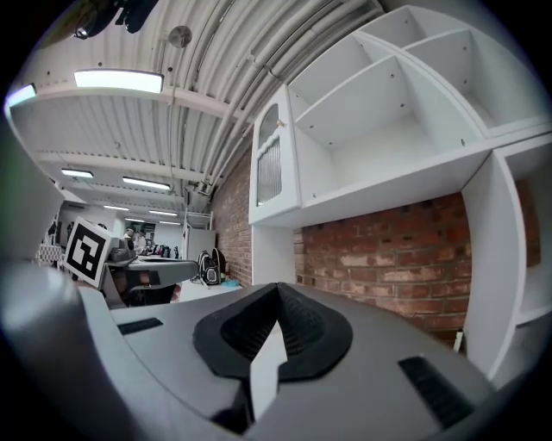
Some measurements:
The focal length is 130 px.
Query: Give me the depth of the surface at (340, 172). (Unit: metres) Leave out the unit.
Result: 0.50
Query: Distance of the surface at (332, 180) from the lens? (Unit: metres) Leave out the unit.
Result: 0.48
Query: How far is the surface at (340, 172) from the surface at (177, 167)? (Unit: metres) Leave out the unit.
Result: 3.33
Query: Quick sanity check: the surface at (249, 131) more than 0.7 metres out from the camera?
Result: Yes
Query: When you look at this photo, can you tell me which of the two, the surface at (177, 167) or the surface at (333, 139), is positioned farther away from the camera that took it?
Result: surface at (177, 167)
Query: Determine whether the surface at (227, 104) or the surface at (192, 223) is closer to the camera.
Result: surface at (227, 104)
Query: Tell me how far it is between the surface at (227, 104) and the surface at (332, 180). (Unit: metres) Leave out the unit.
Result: 1.77
